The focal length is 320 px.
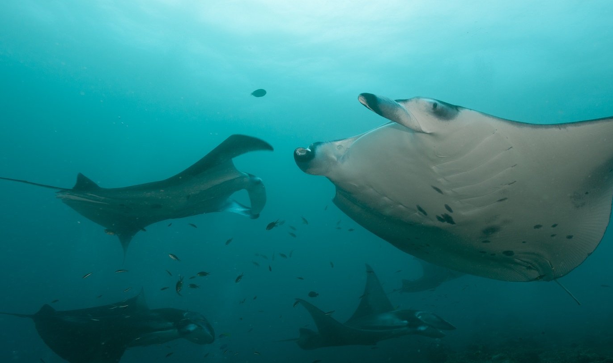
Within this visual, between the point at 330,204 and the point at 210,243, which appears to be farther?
the point at 210,243

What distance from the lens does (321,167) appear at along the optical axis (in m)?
2.99

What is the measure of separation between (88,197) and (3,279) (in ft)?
274

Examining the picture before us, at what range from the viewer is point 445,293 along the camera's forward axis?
38369 mm

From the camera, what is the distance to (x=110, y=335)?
7.05 m

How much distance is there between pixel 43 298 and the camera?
6171 cm

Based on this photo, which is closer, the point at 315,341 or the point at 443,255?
the point at 443,255

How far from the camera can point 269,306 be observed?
56.4 metres

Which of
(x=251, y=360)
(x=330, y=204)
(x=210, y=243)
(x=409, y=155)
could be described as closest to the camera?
(x=409, y=155)

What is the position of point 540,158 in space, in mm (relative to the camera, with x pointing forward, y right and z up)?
(2368, 1904, 187)

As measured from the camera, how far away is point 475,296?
30922 mm

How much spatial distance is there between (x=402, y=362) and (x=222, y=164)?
10.9m

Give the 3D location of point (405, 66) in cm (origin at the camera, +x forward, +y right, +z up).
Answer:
(2574, 827, 933)

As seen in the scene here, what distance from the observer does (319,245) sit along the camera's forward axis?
255ft

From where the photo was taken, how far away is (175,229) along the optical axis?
70727 mm

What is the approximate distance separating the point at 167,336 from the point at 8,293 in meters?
76.5

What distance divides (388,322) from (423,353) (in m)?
6.77

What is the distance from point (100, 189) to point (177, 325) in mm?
3642

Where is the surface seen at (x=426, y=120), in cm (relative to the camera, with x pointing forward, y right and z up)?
(224, 88, 44)

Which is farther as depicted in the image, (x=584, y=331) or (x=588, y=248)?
(x=584, y=331)

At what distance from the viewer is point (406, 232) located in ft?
11.5

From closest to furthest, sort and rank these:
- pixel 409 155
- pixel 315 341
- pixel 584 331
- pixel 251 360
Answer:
1. pixel 409 155
2. pixel 315 341
3. pixel 584 331
4. pixel 251 360

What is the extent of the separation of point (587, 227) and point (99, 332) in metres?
8.35
